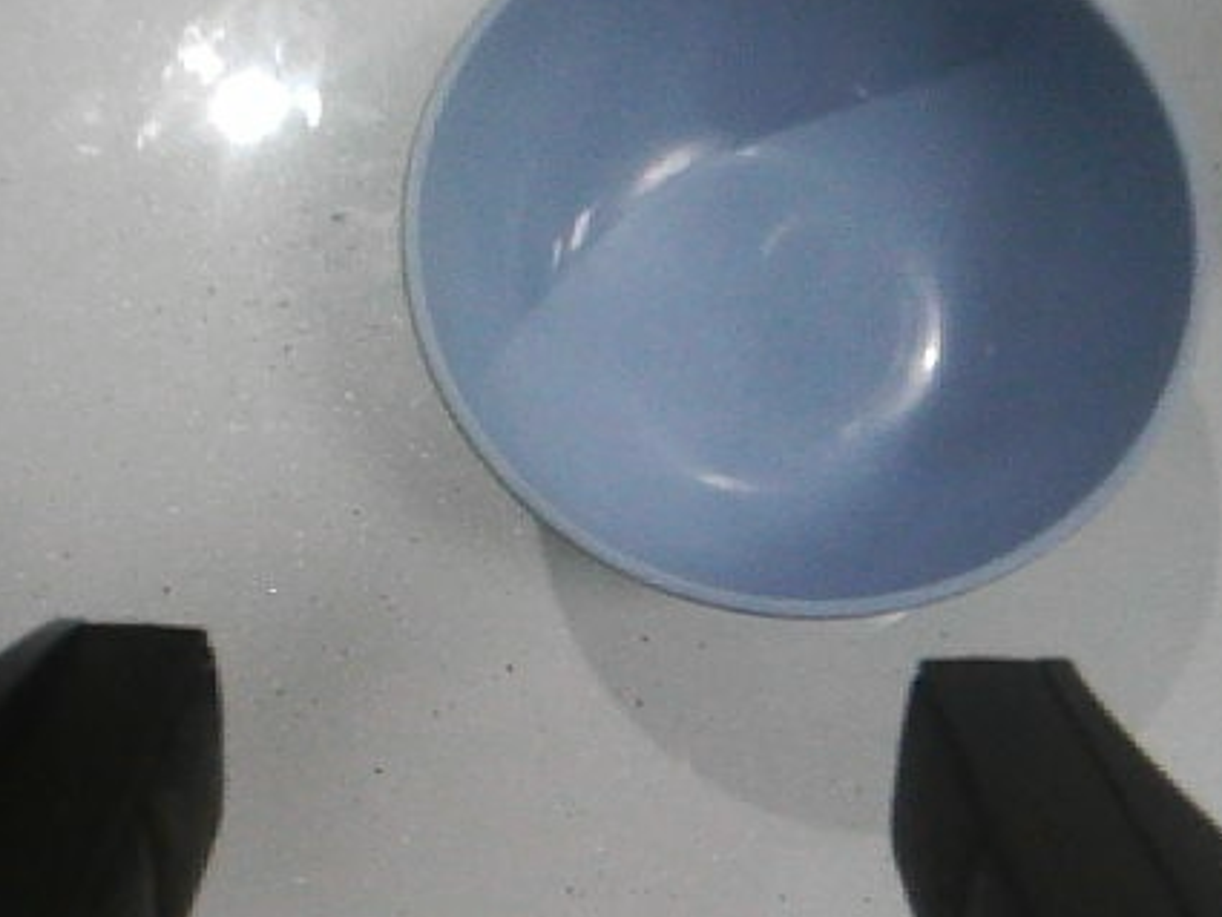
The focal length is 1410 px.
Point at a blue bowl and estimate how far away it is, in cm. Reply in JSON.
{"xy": [800, 222], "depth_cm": 29.8}
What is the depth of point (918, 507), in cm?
26.2
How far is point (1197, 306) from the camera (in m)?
0.233
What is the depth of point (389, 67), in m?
0.309
